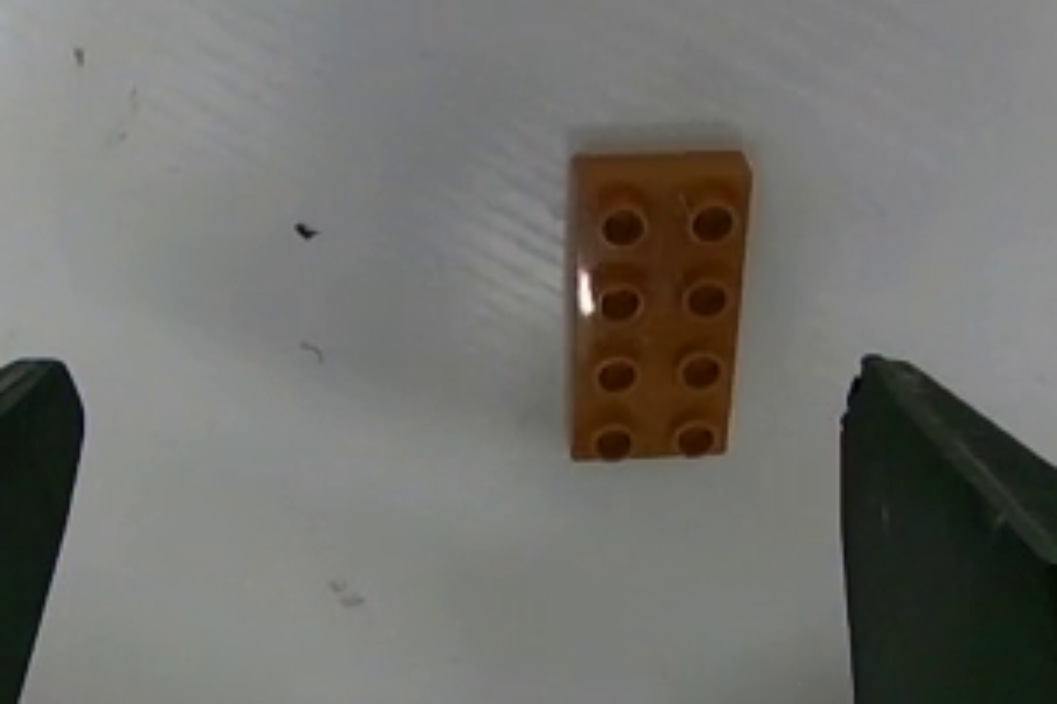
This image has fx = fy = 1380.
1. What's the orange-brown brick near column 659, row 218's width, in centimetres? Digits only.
3.1
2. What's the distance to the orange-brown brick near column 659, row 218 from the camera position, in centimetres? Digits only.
24.5
